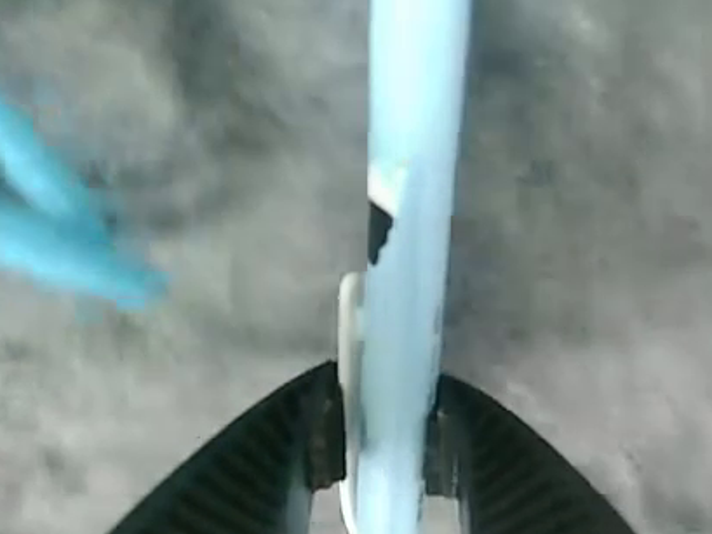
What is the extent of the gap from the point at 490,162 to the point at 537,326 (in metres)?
0.030

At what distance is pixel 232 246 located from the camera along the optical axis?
0.405 feet

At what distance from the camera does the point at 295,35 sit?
0.345ft

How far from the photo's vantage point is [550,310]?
12.3cm

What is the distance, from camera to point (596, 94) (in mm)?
104

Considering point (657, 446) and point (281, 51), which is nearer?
point (281, 51)

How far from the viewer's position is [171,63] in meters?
0.109

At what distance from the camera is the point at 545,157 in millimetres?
110

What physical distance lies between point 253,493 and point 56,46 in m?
0.064

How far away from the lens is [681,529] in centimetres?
14.4

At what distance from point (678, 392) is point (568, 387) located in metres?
0.019

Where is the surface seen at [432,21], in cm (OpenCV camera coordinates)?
(0.9, -2.8, 9.0)

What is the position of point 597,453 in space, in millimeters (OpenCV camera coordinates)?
(43, 33, 137)

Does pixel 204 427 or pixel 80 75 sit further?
pixel 204 427

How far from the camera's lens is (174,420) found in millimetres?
143

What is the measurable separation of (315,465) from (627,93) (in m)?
0.067

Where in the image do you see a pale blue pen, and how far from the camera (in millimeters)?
(415, 115), 95 millimeters

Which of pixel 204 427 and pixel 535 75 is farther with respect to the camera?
pixel 204 427
